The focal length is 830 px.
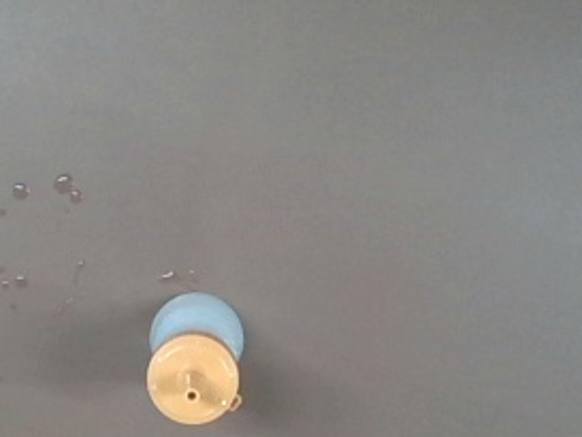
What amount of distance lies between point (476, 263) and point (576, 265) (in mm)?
74

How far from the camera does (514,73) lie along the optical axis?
640mm

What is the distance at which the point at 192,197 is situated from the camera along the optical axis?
622mm

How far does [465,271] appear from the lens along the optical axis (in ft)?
2.099

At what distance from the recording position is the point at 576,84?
64.4 cm

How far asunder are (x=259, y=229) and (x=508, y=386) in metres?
0.225

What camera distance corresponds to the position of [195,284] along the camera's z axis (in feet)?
2.045

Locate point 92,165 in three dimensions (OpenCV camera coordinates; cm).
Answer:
(-14.9, -4.0, 61.5)

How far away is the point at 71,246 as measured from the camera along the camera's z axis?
61.5cm

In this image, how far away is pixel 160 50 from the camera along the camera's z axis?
0.618 m

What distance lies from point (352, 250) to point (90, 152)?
210 millimetres

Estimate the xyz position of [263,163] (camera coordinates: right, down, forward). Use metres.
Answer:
(-0.022, -0.040, 0.626)

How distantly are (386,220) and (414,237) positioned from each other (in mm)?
24

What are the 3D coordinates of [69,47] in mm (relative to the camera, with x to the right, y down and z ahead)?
(-165, -126, 612)

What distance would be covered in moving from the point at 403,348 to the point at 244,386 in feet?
0.409

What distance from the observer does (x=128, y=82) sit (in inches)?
24.27

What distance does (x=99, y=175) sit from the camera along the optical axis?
61.6 centimetres
